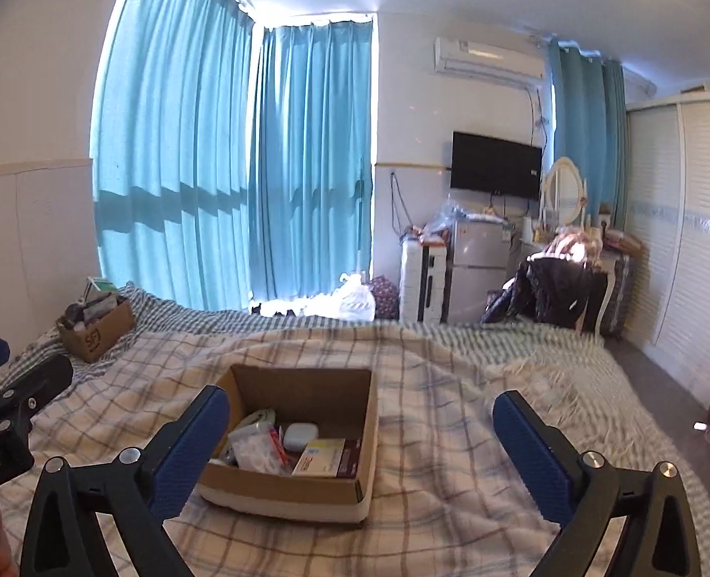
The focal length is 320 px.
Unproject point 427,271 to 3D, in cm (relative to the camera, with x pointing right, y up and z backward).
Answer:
(45.4, 11.1, -196.6)

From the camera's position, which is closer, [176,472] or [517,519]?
[176,472]

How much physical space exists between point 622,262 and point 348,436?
8.126 feet

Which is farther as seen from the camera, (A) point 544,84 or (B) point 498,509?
(A) point 544,84

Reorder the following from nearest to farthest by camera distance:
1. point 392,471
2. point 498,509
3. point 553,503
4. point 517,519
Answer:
point 553,503 < point 517,519 < point 498,509 < point 392,471

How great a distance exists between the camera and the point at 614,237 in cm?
186.7

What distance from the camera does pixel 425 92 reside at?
1986 millimetres

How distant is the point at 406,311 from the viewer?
208.7 cm

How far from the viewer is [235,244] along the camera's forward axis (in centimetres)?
211.0

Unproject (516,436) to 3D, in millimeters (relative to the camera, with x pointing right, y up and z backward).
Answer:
(52, -47, -84)

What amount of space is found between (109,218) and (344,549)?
4.123 feet

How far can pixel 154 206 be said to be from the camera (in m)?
1.173

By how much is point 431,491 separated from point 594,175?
2729mm

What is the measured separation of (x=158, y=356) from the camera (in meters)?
0.598

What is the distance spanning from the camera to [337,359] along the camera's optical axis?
23.85 inches

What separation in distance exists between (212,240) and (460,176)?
5.672 feet

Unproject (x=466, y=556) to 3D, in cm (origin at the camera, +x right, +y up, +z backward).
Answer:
(10.3, -24.9, -20.2)

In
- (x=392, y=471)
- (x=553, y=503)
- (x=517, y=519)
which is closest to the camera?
(x=553, y=503)

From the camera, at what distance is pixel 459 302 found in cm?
206.4

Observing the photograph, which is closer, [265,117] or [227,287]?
[227,287]

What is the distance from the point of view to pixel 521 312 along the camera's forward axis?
136.5 centimetres

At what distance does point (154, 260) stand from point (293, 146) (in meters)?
1.487

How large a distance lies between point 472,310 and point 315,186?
4.861 feet
